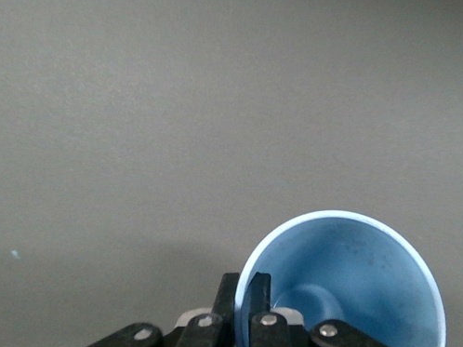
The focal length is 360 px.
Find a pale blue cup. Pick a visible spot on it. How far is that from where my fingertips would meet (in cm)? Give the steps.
Where the fingertips would meet: pixel (247, 310), depth ≈ 16.4 cm
Pale blue cup: pixel (336, 263), depth ≈ 20.3 cm
Forward = object depth − fingertip depth = 20.3 − 16.4 = 3.9 cm
Right of the fingertips ≈ 4.8 cm
Down from the fingertips ≈ -1.2 cm
Distance = √(forward² + right² + down²) = √(3.9² + 4.8² + (-1.2)²) = 6.3 cm
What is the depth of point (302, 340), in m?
0.116
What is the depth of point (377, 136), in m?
0.314
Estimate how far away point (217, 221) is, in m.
0.301
